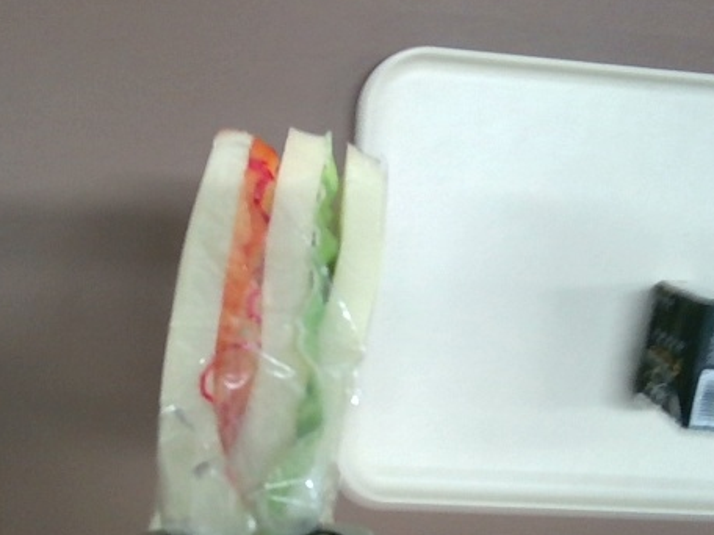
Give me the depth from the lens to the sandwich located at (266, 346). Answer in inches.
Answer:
About 5.1 inches.
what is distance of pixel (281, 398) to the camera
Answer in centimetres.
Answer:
Roughly 12.6 centimetres from the viewpoint.
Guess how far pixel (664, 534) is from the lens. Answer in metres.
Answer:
The camera is 0.397 metres from pixel (664, 534).
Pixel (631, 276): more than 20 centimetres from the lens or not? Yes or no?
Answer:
yes
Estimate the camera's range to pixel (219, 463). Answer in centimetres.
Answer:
Depth: 12.0 centimetres.
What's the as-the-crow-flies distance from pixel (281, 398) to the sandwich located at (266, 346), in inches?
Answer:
About 0.4 inches.
